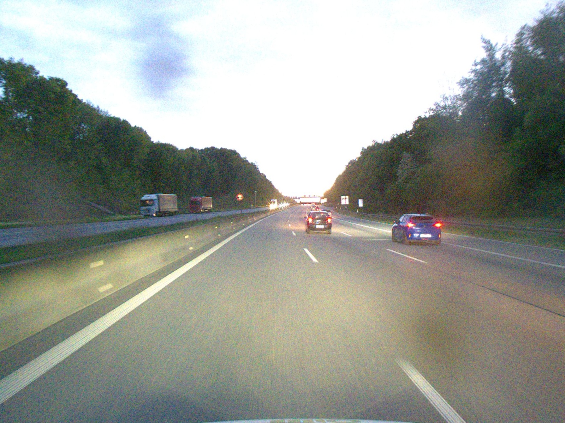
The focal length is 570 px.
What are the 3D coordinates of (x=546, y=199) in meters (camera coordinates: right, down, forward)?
(24.59, -1.07, 53.09)

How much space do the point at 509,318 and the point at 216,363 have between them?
188 inches

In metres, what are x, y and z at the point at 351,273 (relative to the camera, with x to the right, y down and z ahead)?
(1.71, 1.48, 14.22)

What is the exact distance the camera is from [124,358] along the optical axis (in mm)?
5885

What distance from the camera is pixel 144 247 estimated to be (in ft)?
45.1

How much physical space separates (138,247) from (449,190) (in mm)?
64807

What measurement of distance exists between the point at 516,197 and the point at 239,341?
52.0 meters

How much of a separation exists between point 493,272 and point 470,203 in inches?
1795

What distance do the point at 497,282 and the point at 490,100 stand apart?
6254 cm

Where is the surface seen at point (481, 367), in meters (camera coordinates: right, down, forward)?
(1.98, 1.49, 5.70)

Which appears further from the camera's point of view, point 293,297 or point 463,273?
point 463,273

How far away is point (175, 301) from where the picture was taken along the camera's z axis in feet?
31.7

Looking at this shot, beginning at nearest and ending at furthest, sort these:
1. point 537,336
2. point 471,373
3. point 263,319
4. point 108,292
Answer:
point 471,373 → point 537,336 → point 263,319 → point 108,292

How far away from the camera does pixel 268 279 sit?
1292 centimetres

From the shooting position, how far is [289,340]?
6.81m

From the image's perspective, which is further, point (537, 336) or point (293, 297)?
point (293, 297)

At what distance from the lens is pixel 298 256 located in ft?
63.8

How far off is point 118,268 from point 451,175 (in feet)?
231

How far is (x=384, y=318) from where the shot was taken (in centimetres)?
831

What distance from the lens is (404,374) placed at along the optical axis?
17.9 ft

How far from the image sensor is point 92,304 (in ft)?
29.6

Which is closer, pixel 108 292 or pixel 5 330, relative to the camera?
pixel 5 330

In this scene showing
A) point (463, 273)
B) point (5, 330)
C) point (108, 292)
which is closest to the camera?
point (5, 330)
